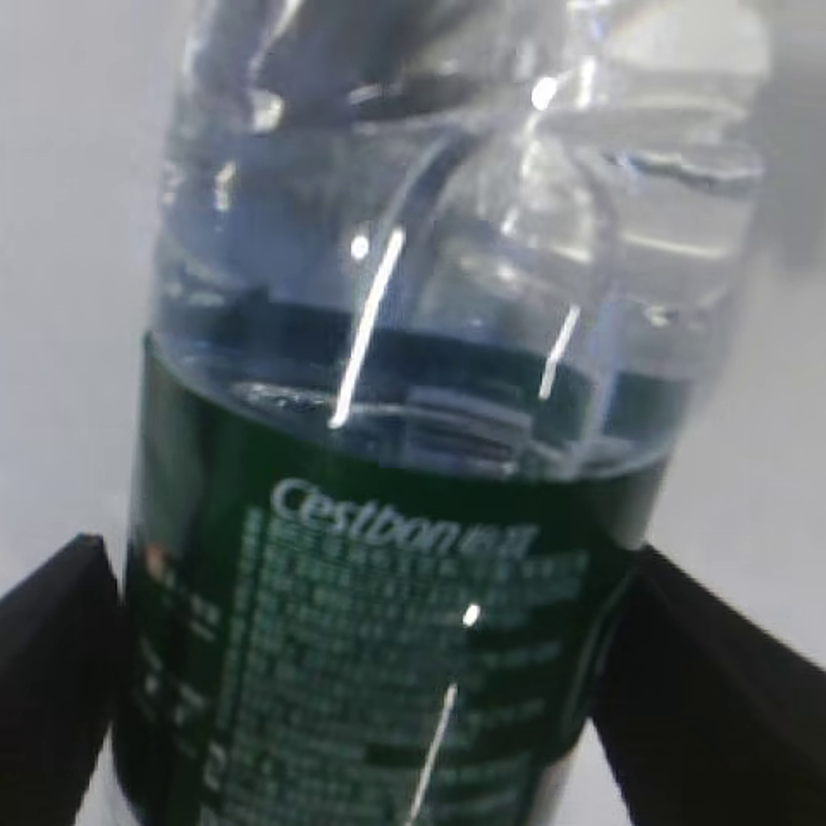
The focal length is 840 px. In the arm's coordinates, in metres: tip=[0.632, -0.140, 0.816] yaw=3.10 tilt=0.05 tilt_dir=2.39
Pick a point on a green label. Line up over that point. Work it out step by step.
Green label: at (369, 641)
Going straight down, the gripper lands at: (346, 558)
Error right in the picture ≈ 0.000 m
Error up in the picture ≈ 0.019 m, ignoring height (the point only appears below the landing spot because of the viewpoint)
Picture right, in the arm's axes = (cos(yaw), sin(yaw)) = (cos(3.10), sin(3.10)) = (-0.999, 0.042)
Picture up, in the arm's axes = (-sin(yaw), cos(yaw)) = (-0.042, -0.999)
Move = error right × picture right + error up × picture up = 0.000 × (-0.999, 0.042) + 0.019 × (-0.042, -0.999) = (-0.001, -0.019) m
Target = tip + move = (0.632, -0.140) + (-0.001, -0.019) = (0.631, -0.159) m
Distance to move = √((-0.001)² + (-0.019)²) = 0.019 m
Already lined up (within 0.02 m)? 0.019 < 0.02, so yes
